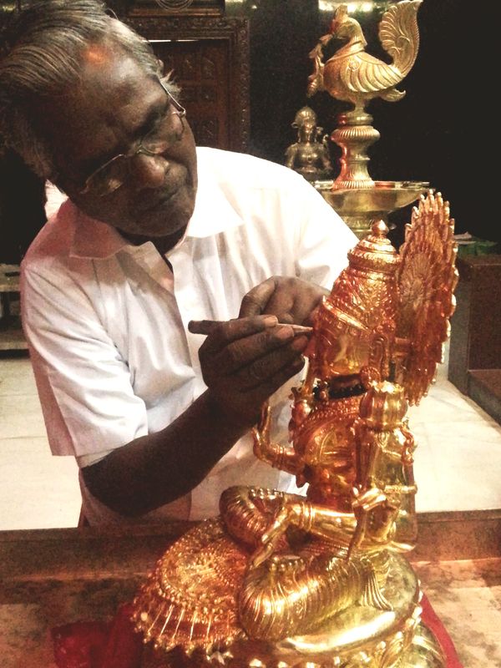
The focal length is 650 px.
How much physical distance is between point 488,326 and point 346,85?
1525 millimetres

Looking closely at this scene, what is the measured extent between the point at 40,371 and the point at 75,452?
0.16 meters

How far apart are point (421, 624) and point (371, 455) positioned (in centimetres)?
32

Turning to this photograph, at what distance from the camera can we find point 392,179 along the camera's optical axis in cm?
483

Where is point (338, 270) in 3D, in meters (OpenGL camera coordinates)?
(0.17, 0.12, -1.24)

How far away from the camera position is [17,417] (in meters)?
3.60

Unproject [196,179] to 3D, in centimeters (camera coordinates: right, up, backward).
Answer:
(-9, 25, -105)

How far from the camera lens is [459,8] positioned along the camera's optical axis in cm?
446

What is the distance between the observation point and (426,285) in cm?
84

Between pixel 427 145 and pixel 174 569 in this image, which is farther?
pixel 427 145

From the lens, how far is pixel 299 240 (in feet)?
4.23

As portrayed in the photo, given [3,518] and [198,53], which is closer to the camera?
[3,518]

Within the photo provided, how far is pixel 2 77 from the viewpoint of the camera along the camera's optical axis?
2.87ft

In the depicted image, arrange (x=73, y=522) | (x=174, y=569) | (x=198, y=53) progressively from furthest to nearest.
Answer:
(x=198, y=53) → (x=73, y=522) → (x=174, y=569)

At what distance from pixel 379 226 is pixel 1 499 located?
241 centimetres

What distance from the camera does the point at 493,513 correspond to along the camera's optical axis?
1208 mm

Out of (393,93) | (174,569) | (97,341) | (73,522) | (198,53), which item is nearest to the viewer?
(174,569)

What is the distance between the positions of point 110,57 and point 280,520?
0.65m

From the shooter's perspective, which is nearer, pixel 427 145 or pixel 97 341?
pixel 97 341

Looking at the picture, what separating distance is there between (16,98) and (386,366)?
62cm

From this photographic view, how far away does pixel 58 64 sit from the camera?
849 millimetres

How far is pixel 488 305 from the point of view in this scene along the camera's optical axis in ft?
11.4

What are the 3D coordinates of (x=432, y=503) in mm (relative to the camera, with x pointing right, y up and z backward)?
(733, -679, -2604)
